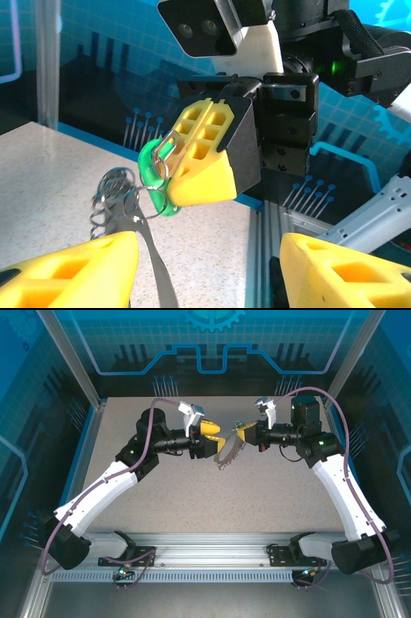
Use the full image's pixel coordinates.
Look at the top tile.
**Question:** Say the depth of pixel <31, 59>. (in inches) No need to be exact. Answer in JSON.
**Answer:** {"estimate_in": 26}

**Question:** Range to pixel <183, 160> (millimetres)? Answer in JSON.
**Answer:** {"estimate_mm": 138}

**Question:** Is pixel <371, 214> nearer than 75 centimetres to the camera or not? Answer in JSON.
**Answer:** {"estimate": true}

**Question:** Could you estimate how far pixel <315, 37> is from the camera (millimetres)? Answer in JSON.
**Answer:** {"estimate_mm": 226}

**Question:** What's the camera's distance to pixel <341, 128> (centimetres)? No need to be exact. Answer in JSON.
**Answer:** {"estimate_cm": 63}

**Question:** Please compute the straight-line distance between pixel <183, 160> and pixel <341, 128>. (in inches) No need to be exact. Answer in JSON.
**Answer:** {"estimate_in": 24}

